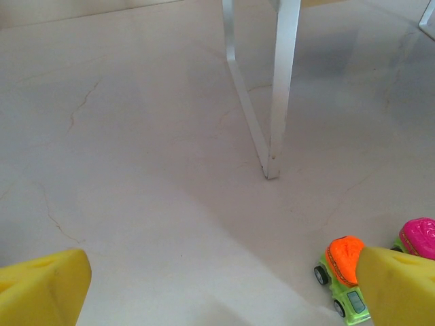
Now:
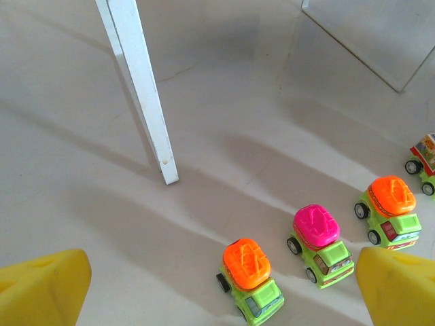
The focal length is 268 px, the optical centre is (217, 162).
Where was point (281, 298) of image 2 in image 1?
hidden
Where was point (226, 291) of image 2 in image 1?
[325, 283]
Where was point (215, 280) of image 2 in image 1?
[312, 271]
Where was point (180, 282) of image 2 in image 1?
[278, 267]
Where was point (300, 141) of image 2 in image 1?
[408, 157]
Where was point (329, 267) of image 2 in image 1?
out of view
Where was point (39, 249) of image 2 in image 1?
[158, 214]
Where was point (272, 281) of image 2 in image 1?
hidden
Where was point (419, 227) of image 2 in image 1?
out of view
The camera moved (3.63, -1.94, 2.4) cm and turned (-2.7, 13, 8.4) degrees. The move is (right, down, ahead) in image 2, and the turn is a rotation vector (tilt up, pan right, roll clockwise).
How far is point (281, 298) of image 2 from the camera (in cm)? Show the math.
Same point in image 1: hidden, so can't triangulate
Depth: about 16.7 cm
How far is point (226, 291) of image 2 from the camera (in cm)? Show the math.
Same point in image 1: (325, 283)
Lens distortion: small
Without the rotation = (325, 283) rotated by (2.7, -13, -8.4) degrees = (272, 249)
Disparity in x = 272 - 226 = 46 px
Pixels from centre = 272 - 217 = 55 px
Depth = (focal length * move right - pixels from centre * move ahead) / disparity = (268 * 3.63 - 55 * 2.4) / 46 = (972.84 - 132) / 46 = 840.84 / 46 = 18.3 cm
